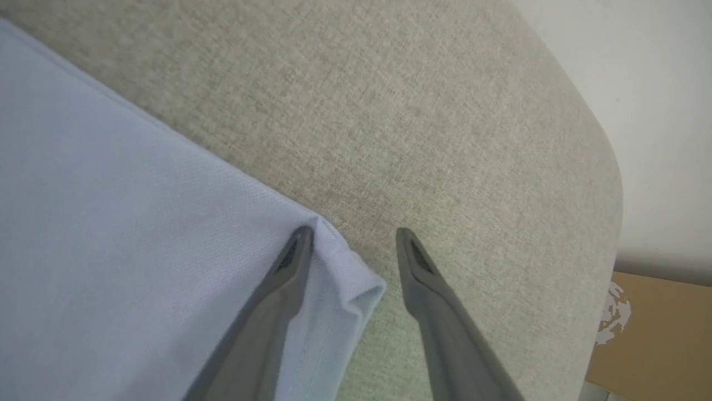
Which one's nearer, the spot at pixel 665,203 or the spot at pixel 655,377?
spot at pixel 665,203
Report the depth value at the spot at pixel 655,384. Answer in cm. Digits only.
47.6
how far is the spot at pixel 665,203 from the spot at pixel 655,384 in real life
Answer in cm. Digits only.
35.7
